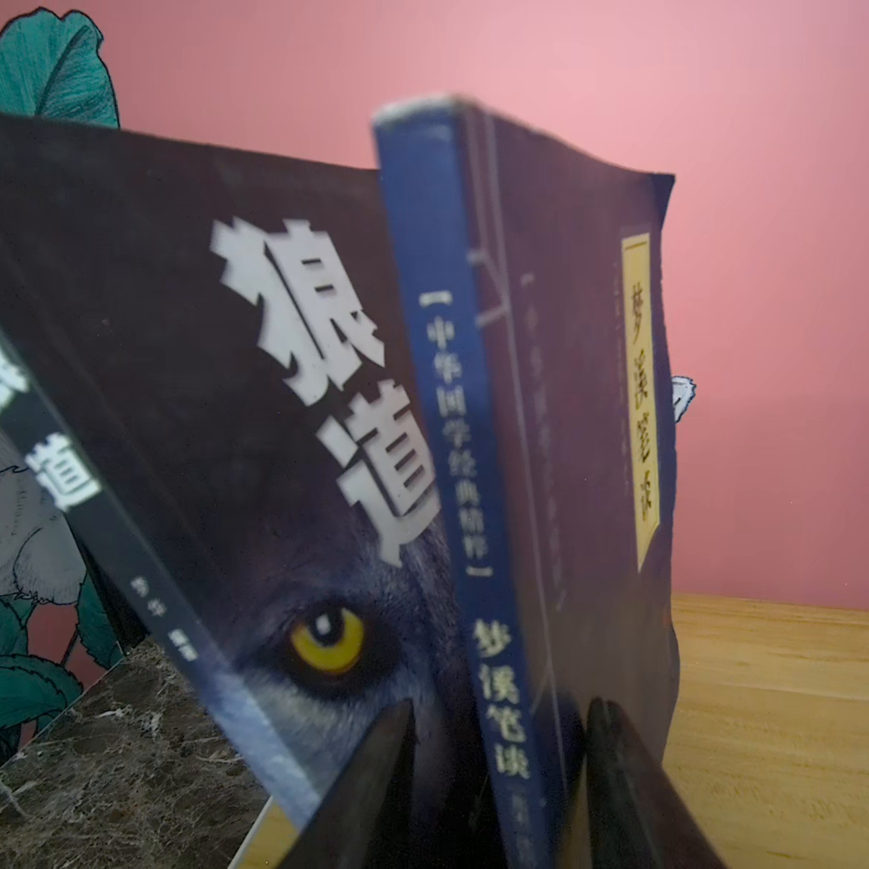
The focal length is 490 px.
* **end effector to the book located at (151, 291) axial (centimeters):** 4
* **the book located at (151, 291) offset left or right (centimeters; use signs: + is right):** -7
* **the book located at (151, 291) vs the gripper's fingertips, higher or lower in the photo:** higher
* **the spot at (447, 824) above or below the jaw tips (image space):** below
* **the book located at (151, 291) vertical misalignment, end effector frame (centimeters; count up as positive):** 7
